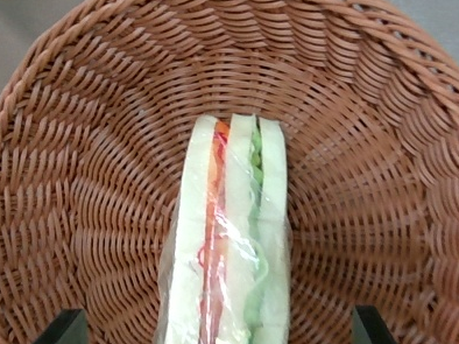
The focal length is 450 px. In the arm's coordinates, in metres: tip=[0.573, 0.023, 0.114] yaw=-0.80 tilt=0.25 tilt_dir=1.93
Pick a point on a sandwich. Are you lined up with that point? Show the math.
Sandwich: at (228, 268)
Going straight down, the gripper lands at: (232, 272)
Gap right in the picture ≈ -0.002 m
Gap up in the picture ≈ 0.001 m
Picture right, in the arm's axes = (cos(yaw), sin(yaw)) = (cos(-0.80), sin(-0.80)) = (0.697, -0.717)
Picture up, in the arm's axes = (-sin(yaw), cos(yaw)) = (0.717, 0.697)
Move = gap right * picture right + gap up * picture up = -0.002 * (0.697, -0.717) + 0.001 * (0.717, 0.697) = (-0.001, 0.002) m
New position = tip + move = (0.573, 0.023) + (-0.001, 0.002) = (0.572, 0.025) m
Length of the move = sqrt((-0.001)^2 + 0.002^2) = 0.002 m
Lined up (within 0.02 m)? 0.002 < 0.02, so yes
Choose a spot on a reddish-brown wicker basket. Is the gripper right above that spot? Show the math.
Reddish-brown wicker basket: at (399, 154)
Going straight down, the gripper lands at: (232, 272)
Gap right in the picture ≈ 0.072 m
Gap up in the picture ≈ 0.042 m
Picture right, in the arm's axes = (cos(yaw), sin(yaw)) = (cos(-0.80), sin(-0.80)) = (0.697, -0.717)
Picture up, in the arm's axes = (-sin(yaw), cos(yaw)) = (0.717, 0.697)
Move = gap right * picture right + gap up * picture up = 0.072 * (0.697, -0.717) + 0.042 * (0.717, 0.697) = (0.080, -0.022) m
New position = tip + move = (0.573, 0.023) + (0.080, -0.022) = (0.653, 0.001) m
Length of the move = sqrt(0.080^2 + (-0.022)^2) = 0.083 m
Lined up (within 0.02 m)? 0.083 >= 0.02, so no
